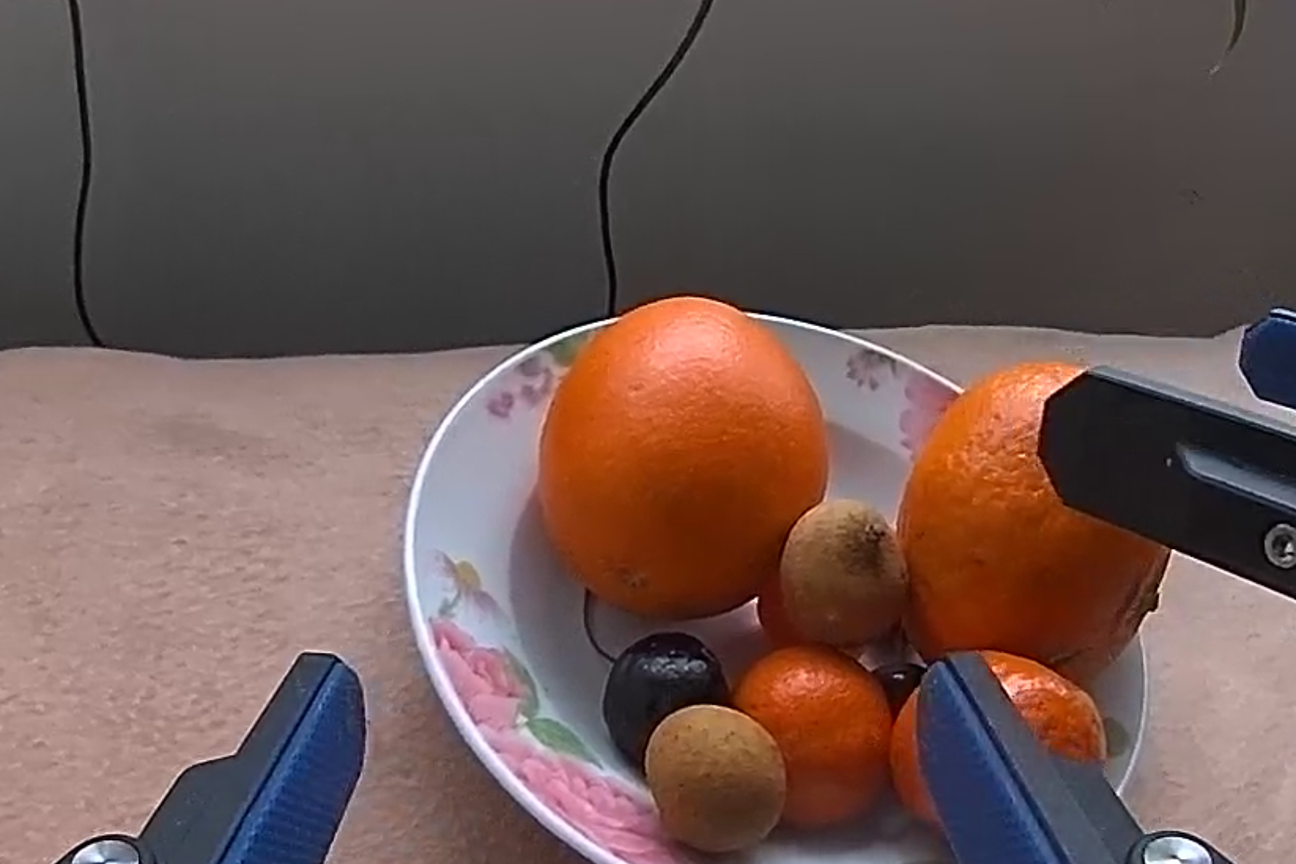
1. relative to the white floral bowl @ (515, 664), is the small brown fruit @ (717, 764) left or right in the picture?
right
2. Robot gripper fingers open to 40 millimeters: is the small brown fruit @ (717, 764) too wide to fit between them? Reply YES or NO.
NO
